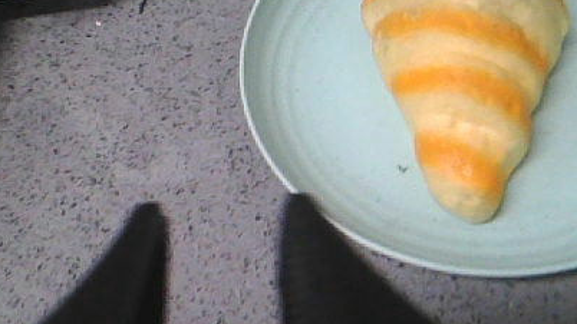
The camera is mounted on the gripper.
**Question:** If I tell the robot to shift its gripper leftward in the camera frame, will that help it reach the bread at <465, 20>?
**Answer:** No

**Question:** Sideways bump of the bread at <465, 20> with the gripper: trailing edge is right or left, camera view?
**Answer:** Left

